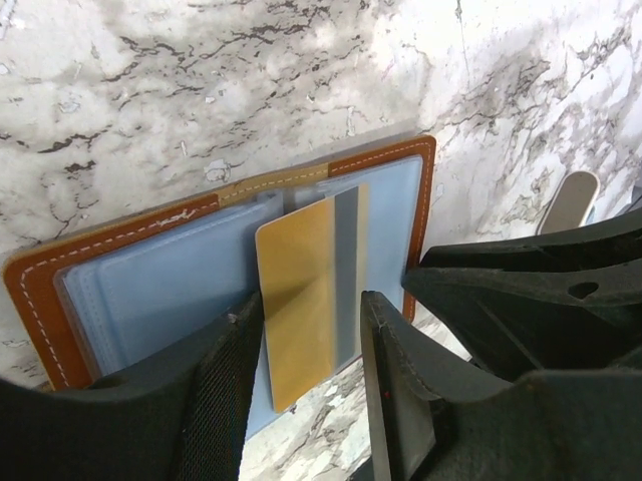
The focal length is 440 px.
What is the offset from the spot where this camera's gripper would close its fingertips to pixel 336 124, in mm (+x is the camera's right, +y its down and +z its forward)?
(9, -64, 14)

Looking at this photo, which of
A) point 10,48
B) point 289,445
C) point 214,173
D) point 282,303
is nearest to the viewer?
point 10,48

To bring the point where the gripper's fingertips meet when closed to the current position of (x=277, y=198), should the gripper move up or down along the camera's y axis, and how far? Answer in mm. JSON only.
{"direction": "up", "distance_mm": 35}

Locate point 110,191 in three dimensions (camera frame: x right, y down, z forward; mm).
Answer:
(-56, -13, 118)

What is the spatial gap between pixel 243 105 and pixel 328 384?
0.143 meters

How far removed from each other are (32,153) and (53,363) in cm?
5.5

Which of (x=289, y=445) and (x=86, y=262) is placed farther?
(x=289, y=445)

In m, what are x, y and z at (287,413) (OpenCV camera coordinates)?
(-0.016, 0.081, 0.202)

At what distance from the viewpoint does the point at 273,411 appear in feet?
0.591

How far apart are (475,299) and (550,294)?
0.032m

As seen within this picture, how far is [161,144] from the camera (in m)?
0.123

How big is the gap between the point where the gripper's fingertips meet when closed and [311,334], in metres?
0.032

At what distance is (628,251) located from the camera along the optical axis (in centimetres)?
16.0

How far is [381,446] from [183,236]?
78 millimetres

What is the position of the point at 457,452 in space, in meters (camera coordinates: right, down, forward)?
(0.016, 0.025, 0.051)

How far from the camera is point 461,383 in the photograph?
2.80 inches

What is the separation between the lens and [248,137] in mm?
140

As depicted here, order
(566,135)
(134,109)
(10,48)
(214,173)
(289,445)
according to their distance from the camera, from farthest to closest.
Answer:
(566,135)
(289,445)
(214,173)
(134,109)
(10,48)

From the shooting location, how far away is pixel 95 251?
0.114 meters

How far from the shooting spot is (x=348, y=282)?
0.183 metres

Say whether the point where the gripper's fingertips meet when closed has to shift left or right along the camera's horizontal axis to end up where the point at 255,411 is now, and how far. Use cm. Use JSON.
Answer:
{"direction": "left", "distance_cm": 2.2}

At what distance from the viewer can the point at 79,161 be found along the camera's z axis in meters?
0.110

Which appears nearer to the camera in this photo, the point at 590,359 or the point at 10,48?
the point at 10,48

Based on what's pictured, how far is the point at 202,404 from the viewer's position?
0.077 metres

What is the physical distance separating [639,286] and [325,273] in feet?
0.341

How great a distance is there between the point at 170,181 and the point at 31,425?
9.7 cm
